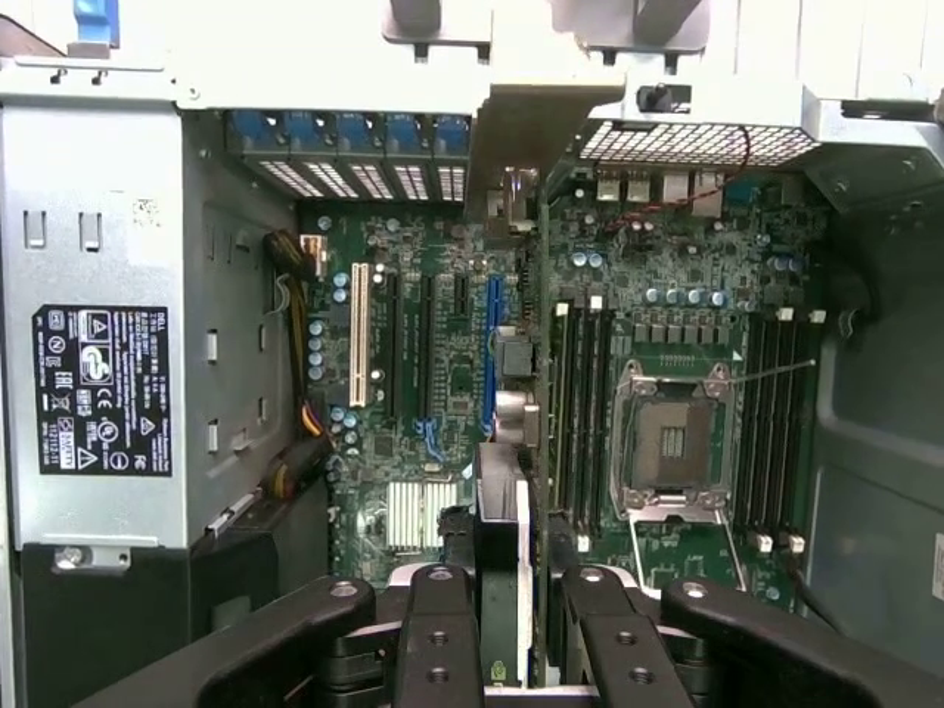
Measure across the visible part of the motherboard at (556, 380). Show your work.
True size ≈ 31.6 cm
Opposite edges: (309, 370), (813, 392)
Size in pixels = √((813 − 309)² + (392 − 370)²) = 504 px
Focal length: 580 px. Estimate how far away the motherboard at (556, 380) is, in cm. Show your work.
Depth = focal length × true size / size in pixels = 580 × 31.6 / 504 = 36.4 cm
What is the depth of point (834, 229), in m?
0.352
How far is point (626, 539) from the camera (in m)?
0.372
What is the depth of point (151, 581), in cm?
22.2
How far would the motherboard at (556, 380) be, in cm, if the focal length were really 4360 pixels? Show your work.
Depth = focal length × true size / size in pixels = 4360 × 31.6 / 504 = 273.4 cm
